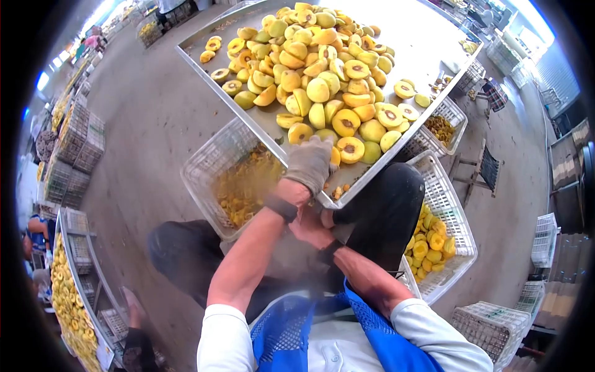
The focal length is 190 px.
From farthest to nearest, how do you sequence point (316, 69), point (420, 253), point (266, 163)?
point (266, 163), point (420, 253), point (316, 69)

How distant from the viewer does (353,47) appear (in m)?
0.453

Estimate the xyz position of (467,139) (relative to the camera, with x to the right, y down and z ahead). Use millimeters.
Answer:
(1158, -372, 957)

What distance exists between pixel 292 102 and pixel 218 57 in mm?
500

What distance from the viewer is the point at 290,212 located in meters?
0.320

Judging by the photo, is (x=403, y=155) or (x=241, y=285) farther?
(x=403, y=155)

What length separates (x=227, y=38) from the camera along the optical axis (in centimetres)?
65.2

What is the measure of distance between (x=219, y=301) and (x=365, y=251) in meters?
0.334

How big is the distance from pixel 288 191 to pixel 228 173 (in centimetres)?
61.2

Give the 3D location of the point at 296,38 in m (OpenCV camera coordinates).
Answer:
(-0.031, -0.467, 0.446)

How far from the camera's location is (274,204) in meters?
0.327

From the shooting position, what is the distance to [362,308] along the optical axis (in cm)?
24.4

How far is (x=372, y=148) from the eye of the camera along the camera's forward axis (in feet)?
1.519

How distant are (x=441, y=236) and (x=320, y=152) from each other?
0.680 metres

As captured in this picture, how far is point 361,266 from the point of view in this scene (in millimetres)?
376

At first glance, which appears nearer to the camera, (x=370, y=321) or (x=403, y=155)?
(x=370, y=321)

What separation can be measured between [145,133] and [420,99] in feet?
5.395

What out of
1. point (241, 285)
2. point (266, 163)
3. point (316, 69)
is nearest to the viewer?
point (241, 285)

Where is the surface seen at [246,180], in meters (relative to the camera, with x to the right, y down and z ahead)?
(-0.272, -0.050, 0.844)

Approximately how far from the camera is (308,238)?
1.435 ft

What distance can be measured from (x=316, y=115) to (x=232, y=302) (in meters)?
0.449

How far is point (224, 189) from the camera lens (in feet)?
2.682

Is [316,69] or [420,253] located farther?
[420,253]
